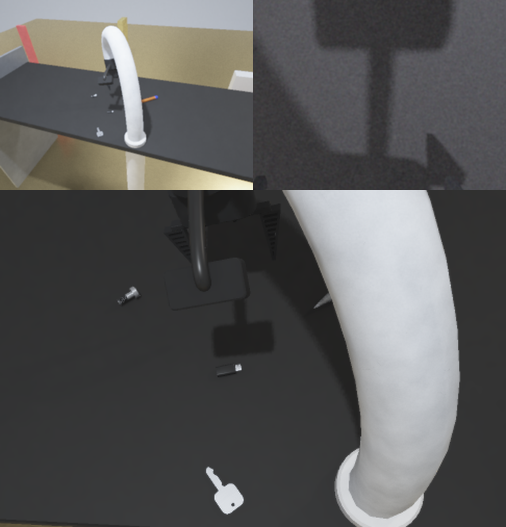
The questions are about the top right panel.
Quick sanity check: pixel [434, 19] more than 9.8 centimeters out from the camera? Reply YES or NO.
=> YES
Quick sanity check: pixel [297, 168] more than 10 centimeters out from the camera? Reply YES or NO.
=> YES
Quick sanity check: pixel [469, 156] more than 30 centimeters out from the camera? Reply YES or NO.
=> NO
Quick sanity check: pixel [337, 160] more than 50 centimeters out from the camera? Reply YES or NO.
=> NO
